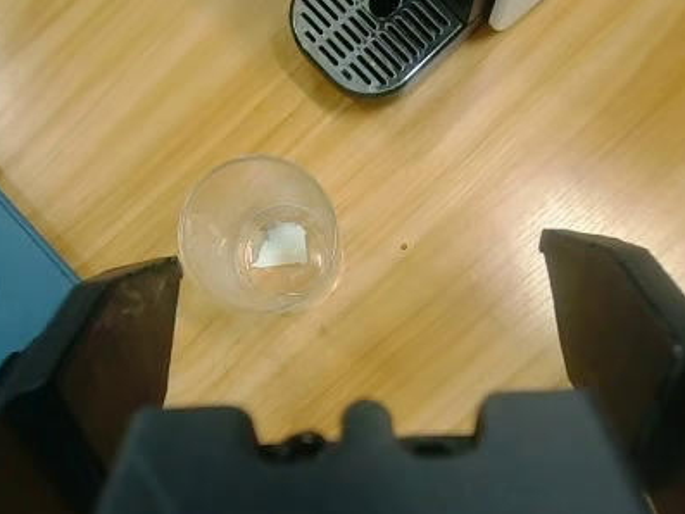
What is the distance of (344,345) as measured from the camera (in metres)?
0.300

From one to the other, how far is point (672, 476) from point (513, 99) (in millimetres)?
269

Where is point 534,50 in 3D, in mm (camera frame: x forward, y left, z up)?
(312, -115, 123)

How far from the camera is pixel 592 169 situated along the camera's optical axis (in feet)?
0.986

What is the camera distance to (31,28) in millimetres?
338

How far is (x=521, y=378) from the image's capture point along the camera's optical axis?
0.288 metres

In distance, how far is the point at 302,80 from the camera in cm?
32.1

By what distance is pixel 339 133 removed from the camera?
31.6 cm

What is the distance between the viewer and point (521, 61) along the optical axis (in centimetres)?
31.2

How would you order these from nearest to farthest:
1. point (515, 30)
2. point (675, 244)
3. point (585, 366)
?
point (585, 366)
point (675, 244)
point (515, 30)

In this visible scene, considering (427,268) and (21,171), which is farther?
(21,171)

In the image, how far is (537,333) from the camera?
11.46 inches

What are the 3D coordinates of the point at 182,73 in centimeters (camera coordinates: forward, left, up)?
(32.7, 9.8, 11.2)

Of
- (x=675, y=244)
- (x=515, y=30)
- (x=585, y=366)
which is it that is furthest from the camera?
(x=515, y=30)

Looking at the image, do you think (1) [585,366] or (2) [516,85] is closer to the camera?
(1) [585,366]

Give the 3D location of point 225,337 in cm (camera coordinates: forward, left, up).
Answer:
(30.6, 7.0, -4.8)

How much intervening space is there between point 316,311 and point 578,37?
227mm

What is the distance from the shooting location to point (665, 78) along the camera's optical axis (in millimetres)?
304

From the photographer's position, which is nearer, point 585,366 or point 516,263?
point 585,366

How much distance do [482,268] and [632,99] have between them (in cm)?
13.4

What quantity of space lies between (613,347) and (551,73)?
0.263 m

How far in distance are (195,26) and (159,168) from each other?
0.090 metres

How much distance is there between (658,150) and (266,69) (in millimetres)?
238
